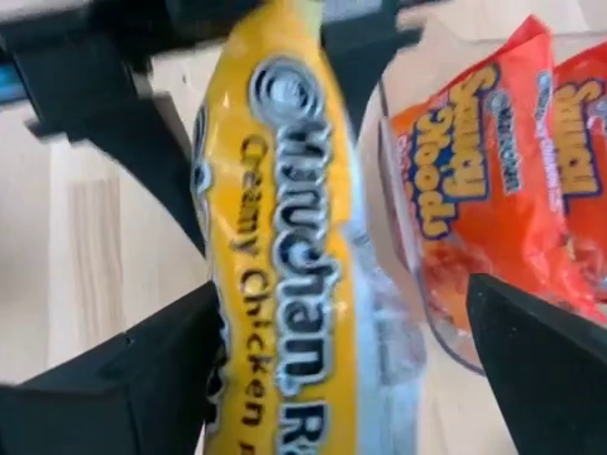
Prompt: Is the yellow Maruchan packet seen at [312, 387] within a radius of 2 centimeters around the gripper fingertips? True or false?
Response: false

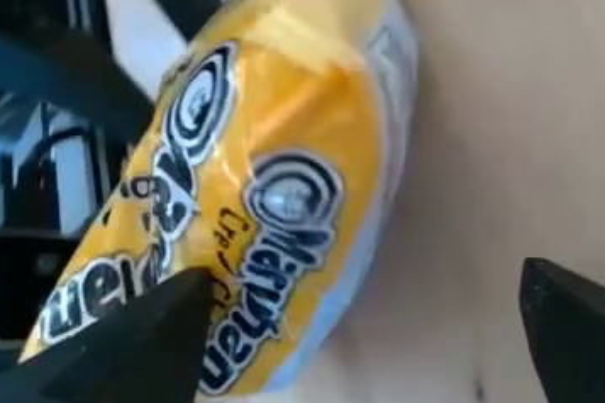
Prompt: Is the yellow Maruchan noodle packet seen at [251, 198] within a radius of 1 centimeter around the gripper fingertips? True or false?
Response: false

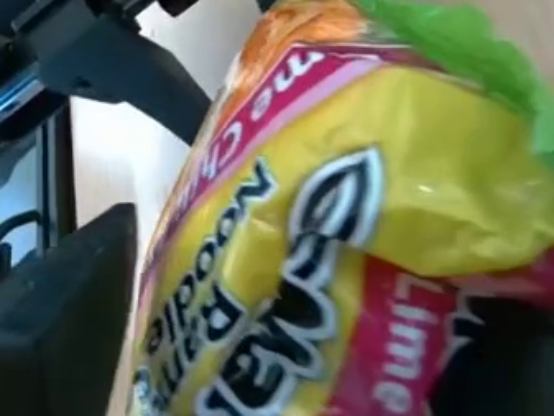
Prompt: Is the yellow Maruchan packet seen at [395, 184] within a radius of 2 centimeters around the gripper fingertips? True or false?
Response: false

